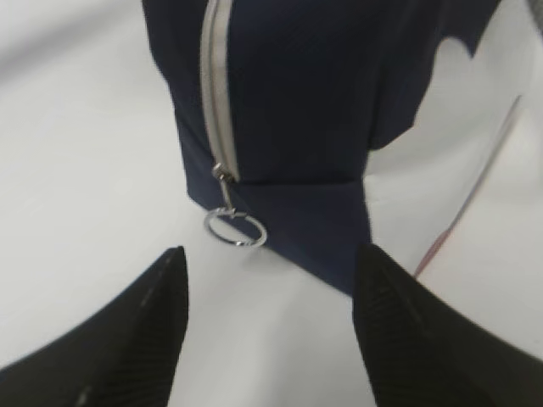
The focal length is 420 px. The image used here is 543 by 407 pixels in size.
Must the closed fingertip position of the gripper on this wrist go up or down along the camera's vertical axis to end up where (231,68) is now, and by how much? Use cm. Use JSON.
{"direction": "up", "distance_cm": 6.0}

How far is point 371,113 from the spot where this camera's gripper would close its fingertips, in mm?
59

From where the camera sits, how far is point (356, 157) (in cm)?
14.2

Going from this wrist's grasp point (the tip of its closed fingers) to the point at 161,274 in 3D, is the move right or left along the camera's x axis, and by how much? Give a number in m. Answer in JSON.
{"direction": "left", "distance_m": 0.025}

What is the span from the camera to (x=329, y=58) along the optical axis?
0.113m

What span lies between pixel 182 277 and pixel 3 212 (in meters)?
0.235

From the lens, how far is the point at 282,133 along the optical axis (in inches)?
5.24

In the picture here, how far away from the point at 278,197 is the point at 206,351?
0.099 meters

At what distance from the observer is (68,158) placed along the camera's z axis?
31.6 cm

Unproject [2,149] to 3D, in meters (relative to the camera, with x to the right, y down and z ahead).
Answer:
(-0.213, -0.030, 0.330)

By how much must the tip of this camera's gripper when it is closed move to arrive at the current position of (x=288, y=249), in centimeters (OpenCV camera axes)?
(0.8, 0.4, 7.8)

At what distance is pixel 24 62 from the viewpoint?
41.8 centimetres

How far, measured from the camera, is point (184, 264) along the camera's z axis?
114 millimetres

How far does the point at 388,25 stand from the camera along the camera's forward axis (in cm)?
11.1

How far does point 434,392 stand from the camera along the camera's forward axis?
0.068m

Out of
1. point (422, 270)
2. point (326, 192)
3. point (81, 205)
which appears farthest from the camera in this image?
point (81, 205)

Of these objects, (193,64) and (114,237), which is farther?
(114,237)

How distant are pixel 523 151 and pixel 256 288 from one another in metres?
0.201

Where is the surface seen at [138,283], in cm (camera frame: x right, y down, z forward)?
(-3.1, 2.2, 9.5)

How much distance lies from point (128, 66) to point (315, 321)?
30.0cm

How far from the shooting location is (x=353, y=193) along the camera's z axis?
0.156 m

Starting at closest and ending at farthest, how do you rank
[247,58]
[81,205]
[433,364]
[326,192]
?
[433,364]
[247,58]
[326,192]
[81,205]

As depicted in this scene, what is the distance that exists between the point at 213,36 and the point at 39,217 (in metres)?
0.222

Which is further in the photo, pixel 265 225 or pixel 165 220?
pixel 165 220

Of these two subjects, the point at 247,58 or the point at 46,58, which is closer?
the point at 247,58

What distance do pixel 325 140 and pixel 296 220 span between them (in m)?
0.049

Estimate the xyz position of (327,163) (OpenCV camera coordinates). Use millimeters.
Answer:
(19, -8, 143)
